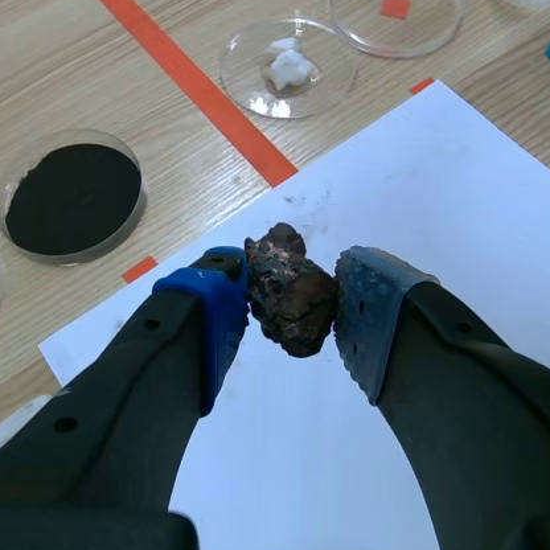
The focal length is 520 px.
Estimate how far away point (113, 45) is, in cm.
36.7
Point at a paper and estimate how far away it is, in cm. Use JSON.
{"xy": [298, 489], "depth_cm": 24.1}
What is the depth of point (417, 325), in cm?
9.6
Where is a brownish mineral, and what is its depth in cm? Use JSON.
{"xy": [291, 291], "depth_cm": 11.8}
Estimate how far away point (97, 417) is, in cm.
7.4
